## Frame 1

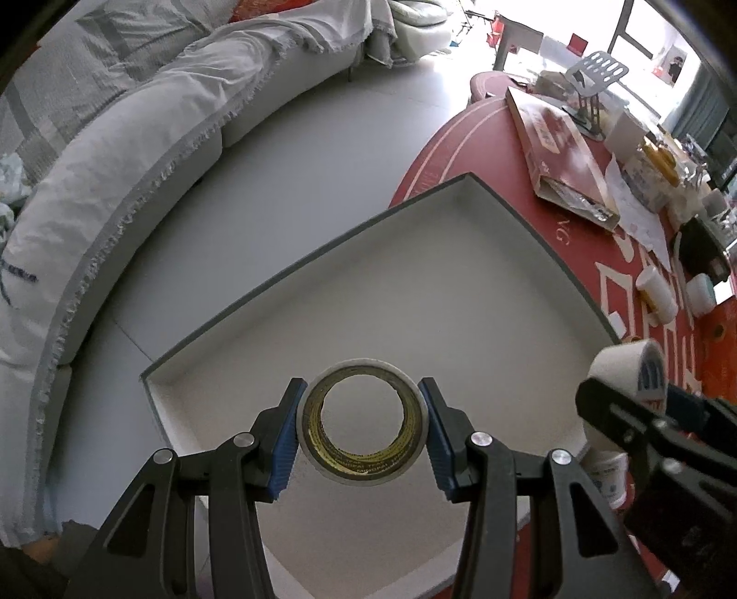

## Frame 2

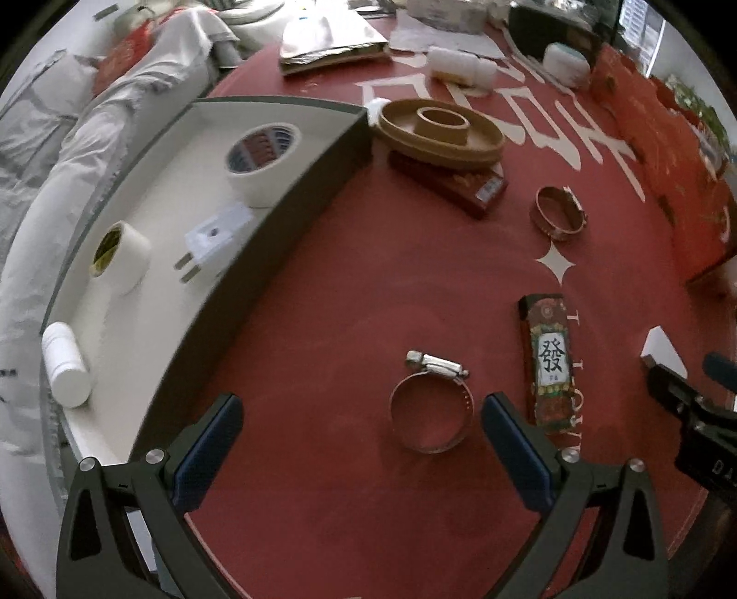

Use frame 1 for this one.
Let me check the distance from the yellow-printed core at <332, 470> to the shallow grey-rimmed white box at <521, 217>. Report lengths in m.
0.208
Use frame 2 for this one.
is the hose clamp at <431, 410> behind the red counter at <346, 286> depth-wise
No.
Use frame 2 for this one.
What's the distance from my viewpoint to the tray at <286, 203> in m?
0.123
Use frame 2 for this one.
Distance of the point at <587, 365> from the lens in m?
0.113
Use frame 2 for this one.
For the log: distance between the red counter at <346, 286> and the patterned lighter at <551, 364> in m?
0.107
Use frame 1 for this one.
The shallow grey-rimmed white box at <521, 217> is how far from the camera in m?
0.183
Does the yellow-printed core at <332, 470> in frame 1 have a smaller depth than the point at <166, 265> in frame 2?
Yes.
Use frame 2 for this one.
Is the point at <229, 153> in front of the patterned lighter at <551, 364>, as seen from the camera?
No.
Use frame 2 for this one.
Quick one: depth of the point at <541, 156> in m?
0.155
